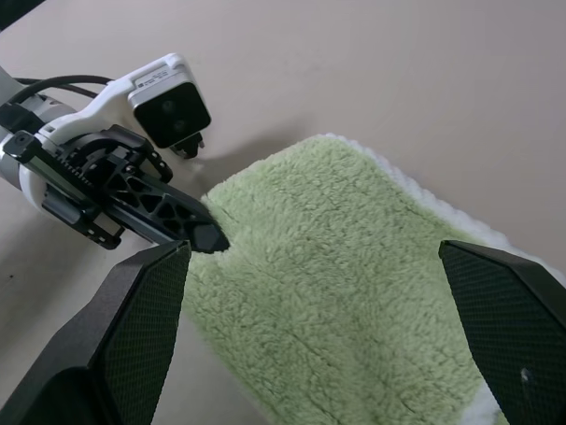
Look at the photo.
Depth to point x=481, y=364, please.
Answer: 0.082 m from the camera.
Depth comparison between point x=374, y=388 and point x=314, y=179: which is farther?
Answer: Point x=314, y=179 is further away.
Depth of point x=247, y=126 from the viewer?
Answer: About 0.246 m.
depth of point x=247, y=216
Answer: The depth is 0.174 m.
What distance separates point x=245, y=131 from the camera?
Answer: It's roughly 0.245 m from the lens.
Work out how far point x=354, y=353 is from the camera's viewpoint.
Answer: Estimated at 0.139 m.
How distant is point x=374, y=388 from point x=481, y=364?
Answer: The distance is about 0.058 m.
